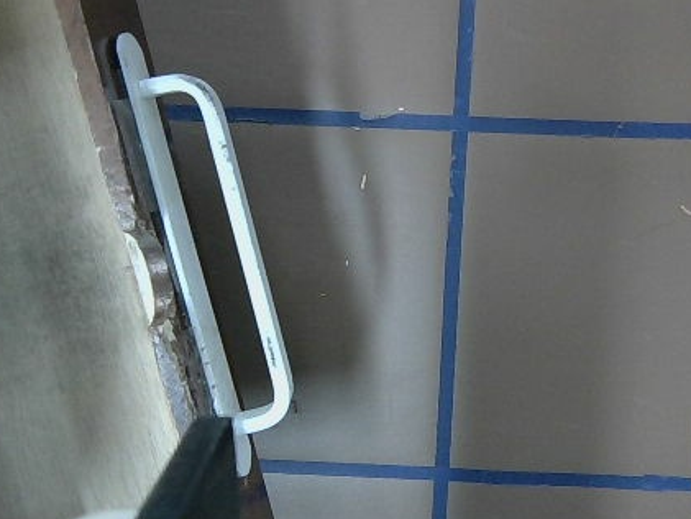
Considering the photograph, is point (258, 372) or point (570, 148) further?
point (258, 372)

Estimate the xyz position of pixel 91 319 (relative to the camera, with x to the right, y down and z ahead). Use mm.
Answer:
(-126, 30, 395)

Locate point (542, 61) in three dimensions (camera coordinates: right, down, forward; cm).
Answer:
(12.0, -12.1, 46.0)

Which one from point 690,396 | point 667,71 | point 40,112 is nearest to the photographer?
point 40,112

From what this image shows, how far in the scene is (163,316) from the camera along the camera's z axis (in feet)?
1.088

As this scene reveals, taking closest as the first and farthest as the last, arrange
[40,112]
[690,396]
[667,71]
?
1. [40,112]
2. [667,71]
3. [690,396]

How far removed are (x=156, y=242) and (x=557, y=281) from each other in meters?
0.265

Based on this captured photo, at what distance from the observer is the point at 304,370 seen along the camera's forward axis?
51.6cm

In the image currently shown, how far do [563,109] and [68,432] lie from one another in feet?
1.099

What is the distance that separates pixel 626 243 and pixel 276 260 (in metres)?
0.225

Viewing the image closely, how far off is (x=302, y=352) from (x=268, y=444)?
0.070 meters

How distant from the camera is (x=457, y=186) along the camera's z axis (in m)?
0.481

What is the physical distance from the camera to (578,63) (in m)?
0.458

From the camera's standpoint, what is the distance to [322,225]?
0.495m

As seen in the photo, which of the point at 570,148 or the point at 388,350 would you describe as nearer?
the point at 570,148

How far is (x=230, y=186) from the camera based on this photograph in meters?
0.343

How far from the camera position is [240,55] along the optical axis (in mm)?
480

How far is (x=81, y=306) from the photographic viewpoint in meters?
0.394

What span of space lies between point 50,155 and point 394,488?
0.307 metres

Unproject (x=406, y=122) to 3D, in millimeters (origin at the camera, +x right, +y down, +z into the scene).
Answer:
(38, -86, 477)

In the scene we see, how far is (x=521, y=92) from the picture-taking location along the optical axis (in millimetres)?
465

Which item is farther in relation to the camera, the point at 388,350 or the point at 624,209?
the point at 388,350

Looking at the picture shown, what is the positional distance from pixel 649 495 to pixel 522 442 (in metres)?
0.094
